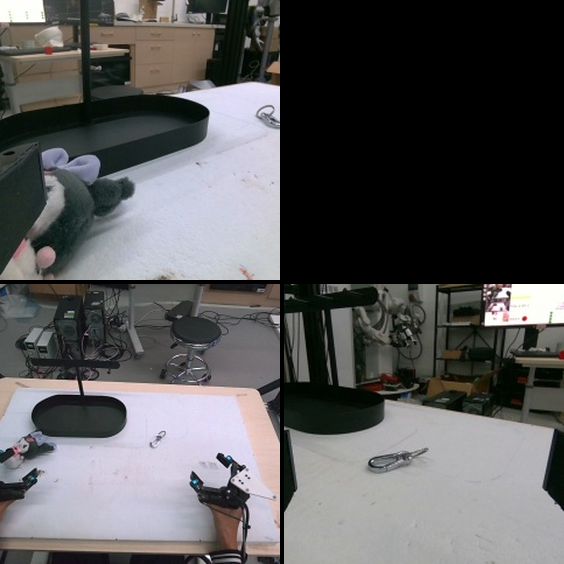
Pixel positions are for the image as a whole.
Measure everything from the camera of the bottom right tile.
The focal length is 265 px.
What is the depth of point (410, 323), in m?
3.086
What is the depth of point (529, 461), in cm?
28.9
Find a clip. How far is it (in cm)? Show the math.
Location: (395, 460)
Opposite edges: (368, 466), (418, 456)
Size in pixels = sqrt((418 - 368)^2 + (466 - 456)^2) = 51 px
Physical size ≈ 5.6 cm
Distance = focal length * physical size / size in pixels = 265 * 5.6 / 51 = 29.1 cm
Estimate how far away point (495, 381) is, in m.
2.806
